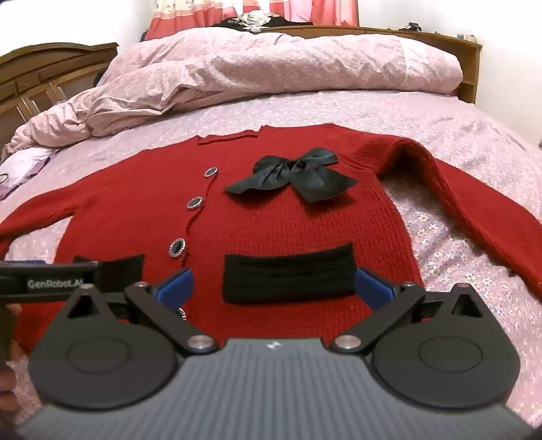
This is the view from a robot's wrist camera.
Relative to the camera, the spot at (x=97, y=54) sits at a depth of 136 cm.
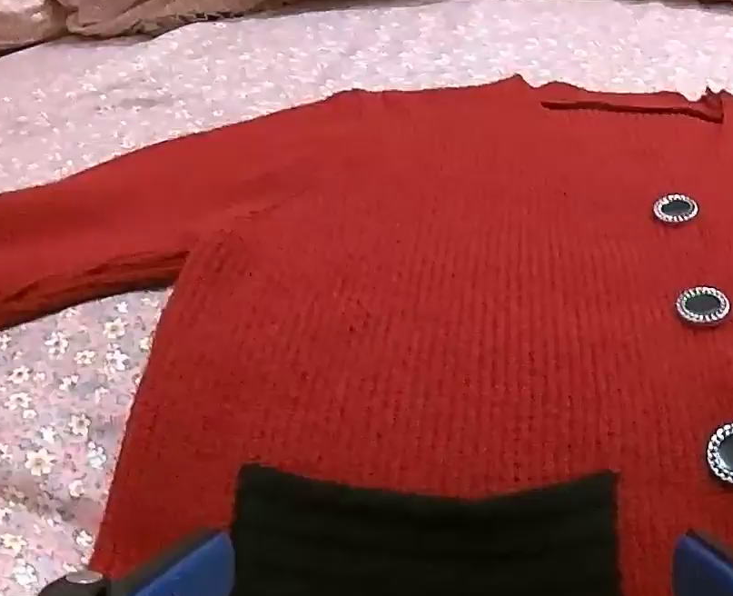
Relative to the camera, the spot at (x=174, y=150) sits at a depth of 38 cm.
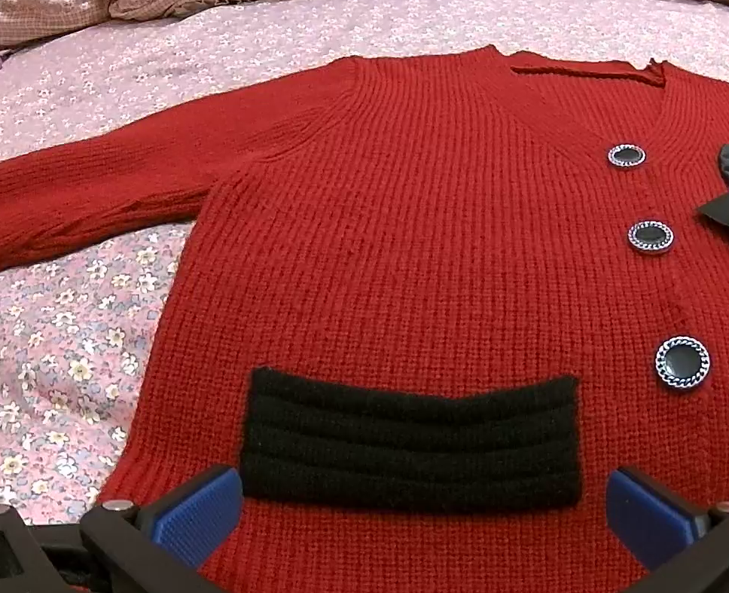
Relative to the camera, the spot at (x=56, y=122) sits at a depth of 42 cm.
